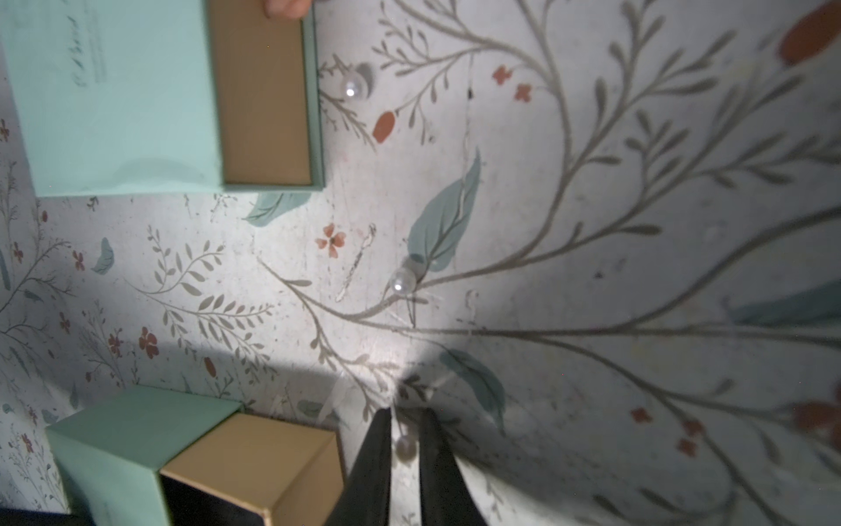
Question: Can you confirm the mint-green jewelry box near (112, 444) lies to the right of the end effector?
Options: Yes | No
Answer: No

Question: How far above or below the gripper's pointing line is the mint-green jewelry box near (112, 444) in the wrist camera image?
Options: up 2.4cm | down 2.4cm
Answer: down 2.4cm

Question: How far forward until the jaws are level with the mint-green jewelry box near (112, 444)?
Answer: 0.9cm

